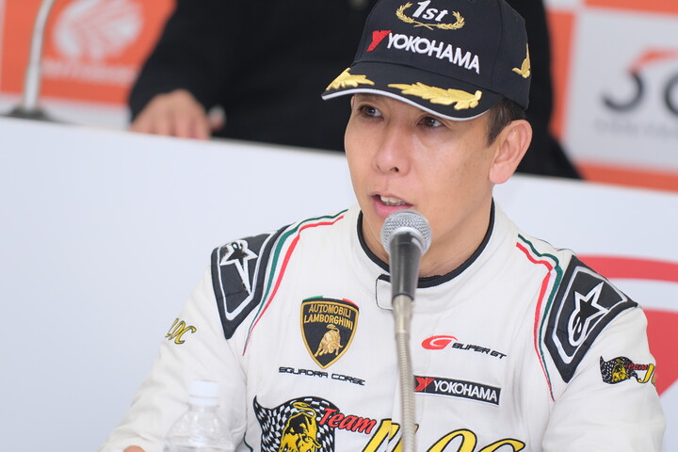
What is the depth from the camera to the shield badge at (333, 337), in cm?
490.0
